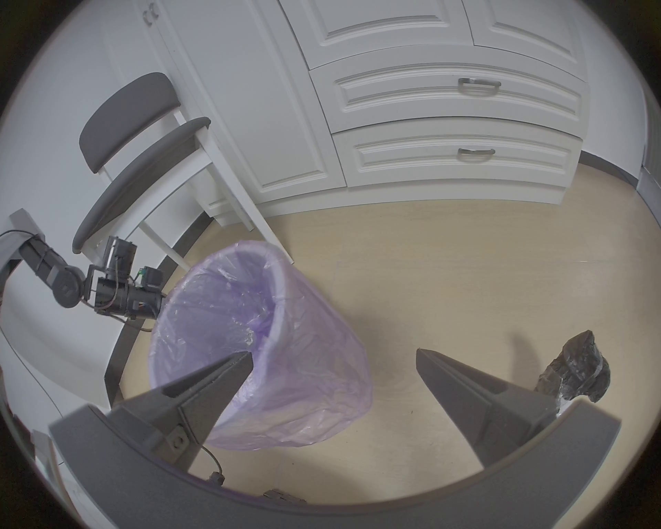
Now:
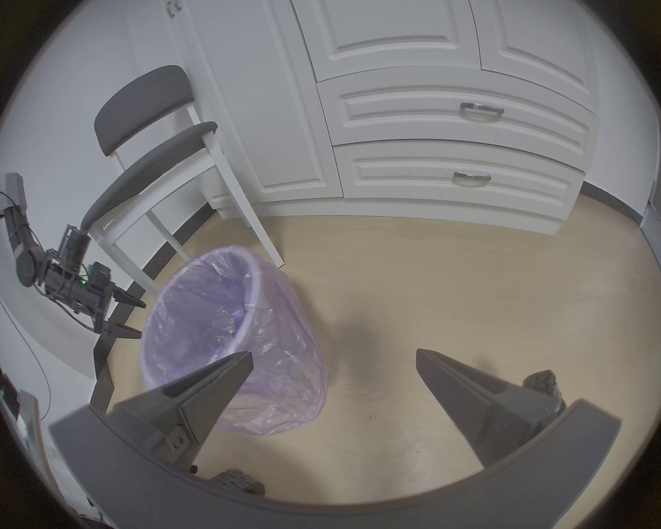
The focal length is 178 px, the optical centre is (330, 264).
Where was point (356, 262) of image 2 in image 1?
[370, 252]
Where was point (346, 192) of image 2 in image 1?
[349, 181]
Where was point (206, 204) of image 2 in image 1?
[202, 213]
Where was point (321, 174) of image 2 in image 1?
[321, 165]
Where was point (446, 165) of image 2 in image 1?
[450, 142]
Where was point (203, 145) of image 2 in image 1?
[197, 143]
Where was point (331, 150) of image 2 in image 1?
[330, 138]
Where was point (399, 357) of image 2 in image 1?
[432, 343]
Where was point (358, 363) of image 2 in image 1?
[390, 356]
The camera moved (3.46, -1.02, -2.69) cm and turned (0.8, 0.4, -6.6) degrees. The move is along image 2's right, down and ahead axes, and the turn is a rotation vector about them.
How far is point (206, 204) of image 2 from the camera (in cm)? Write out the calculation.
In image 1: (202, 213)
Lens distortion: too large to triangulate
Depth ≈ 103.6 cm
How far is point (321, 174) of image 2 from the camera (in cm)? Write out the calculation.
In image 1: (321, 165)
Lens distortion: too large to triangulate
Depth ≈ 56.0 cm
